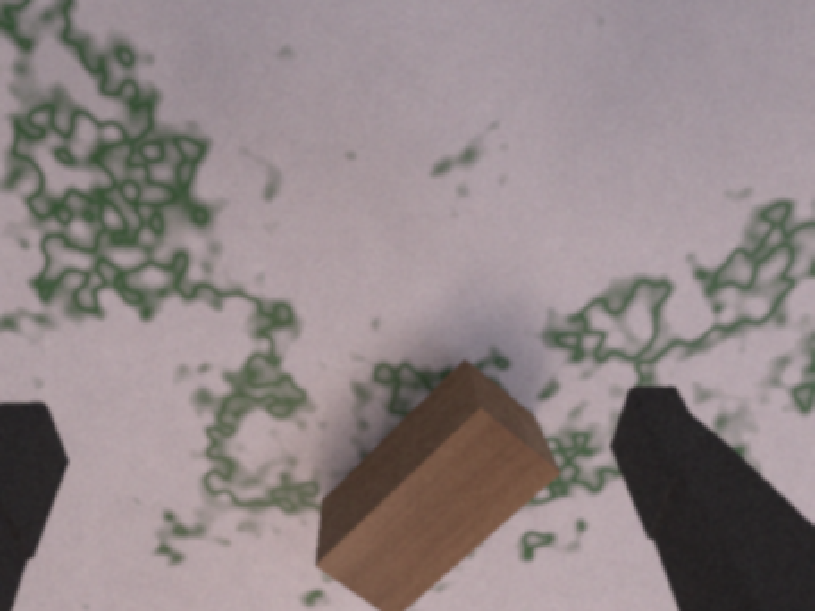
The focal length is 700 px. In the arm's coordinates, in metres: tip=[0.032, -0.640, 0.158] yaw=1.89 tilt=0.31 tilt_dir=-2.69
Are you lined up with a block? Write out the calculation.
Block: pixel (433, 492)
Spot straight below the gripper: (349, 309)
Offset right in the picture ~ 0.021 m
Offset up in the picture ~ -0.039 m
Picture right, in the arm's axes = (cos(yaw), sin(yaw)) = (cos(1.89), sin(1.89)) = (-0.314, 0.949)
Picture up, in the arm's axes = (-sin(yaw), cos(yaw)) = (-0.949, -0.314)
Move = offset right * picture right + offset up * picture up = 0.021 * (-0.314, 0.949) + (-0.039) * (-0.949, -0.314) = (0.030, 0.032) m
New position = tip + move = (0.032, -0.640) + (0.030, 0.032) = (0.062, -0.608) m
Length of the move = sqrt(0.030**2 + 0.032**2) = 0.044 m
Lined up (within 0.02 m)? 0.044 >= 0.02, so no
